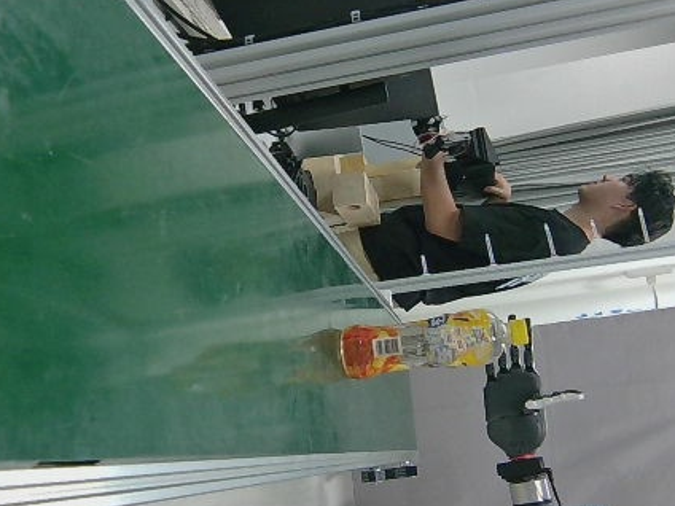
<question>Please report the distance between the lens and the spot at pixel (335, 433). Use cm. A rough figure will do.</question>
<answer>Around 79 cm.</answer>
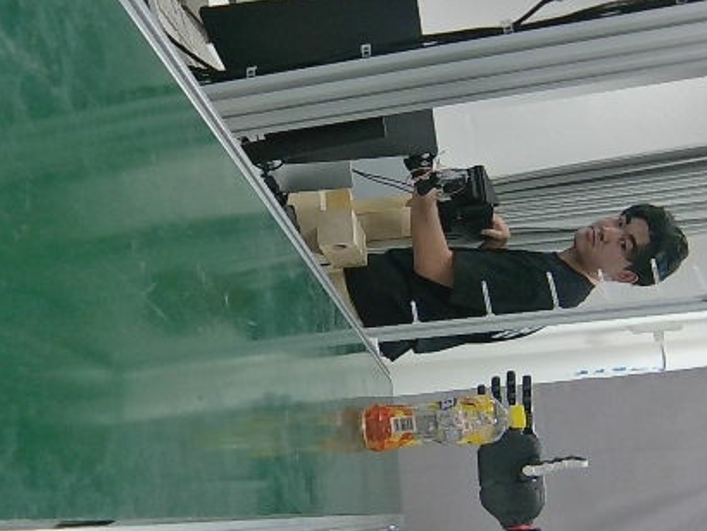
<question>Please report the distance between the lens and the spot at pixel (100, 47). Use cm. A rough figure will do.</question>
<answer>Around 35 cm.</answer>
